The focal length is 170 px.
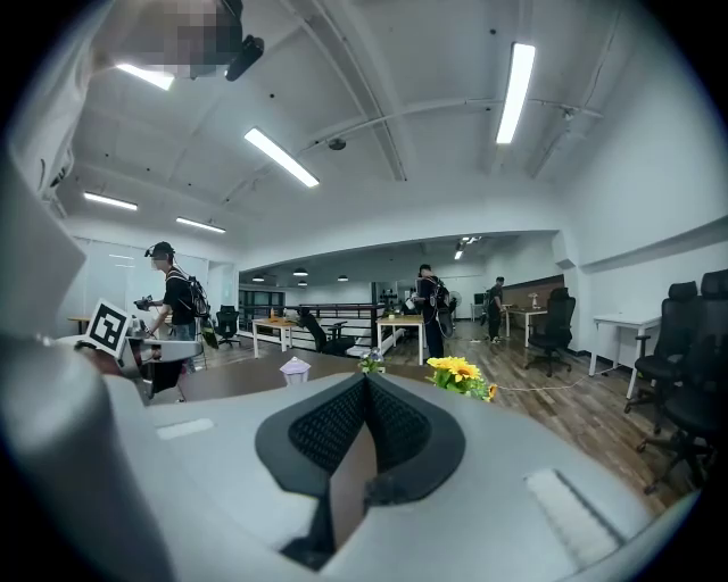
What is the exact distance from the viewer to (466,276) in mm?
4800

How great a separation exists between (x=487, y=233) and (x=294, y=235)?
3.976m

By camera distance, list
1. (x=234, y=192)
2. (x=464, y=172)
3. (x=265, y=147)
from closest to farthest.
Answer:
1. (x=265, y=147)
2. (x=464, y=172)
3. (x=234, y=192)

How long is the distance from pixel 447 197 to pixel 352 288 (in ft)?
11.938

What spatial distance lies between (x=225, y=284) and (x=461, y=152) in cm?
665.1

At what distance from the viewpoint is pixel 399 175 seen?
8.955 ft

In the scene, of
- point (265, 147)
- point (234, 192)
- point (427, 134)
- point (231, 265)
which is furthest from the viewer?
point (231, 265)

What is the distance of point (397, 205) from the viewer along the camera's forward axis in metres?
2.894

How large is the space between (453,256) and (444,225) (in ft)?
8.953

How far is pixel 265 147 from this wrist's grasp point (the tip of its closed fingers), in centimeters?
230.1

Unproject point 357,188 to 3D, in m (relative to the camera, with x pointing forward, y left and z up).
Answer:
(3.167, 0.211, 2.016)

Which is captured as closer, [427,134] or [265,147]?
[265,147]

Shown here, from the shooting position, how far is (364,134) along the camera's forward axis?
194.6 cm

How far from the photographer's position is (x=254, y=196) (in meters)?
3.197

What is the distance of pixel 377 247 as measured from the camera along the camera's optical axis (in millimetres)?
3157

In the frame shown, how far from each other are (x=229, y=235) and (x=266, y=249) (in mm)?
1507

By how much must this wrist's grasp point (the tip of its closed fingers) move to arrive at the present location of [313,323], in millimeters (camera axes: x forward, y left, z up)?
(2427, 838, -500)

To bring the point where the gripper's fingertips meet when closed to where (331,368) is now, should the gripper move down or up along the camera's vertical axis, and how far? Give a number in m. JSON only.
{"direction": "down", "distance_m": 0.365}

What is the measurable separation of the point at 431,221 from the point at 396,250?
2.460 meters

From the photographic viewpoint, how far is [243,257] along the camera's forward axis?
456.8cm

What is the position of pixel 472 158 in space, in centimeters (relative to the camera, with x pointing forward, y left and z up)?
(213.8, -170.8, 211.5)

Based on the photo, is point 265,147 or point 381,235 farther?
point 381,235

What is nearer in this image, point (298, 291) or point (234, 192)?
point (234, 192)

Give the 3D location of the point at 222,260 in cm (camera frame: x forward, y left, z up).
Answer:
(409.8, 428.4, 78.7)

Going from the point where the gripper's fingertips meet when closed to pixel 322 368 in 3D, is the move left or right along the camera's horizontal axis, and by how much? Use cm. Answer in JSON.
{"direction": "left", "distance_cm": 23.0}

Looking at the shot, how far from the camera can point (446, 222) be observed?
101.32 inches

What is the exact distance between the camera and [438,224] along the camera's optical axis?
2.624 m
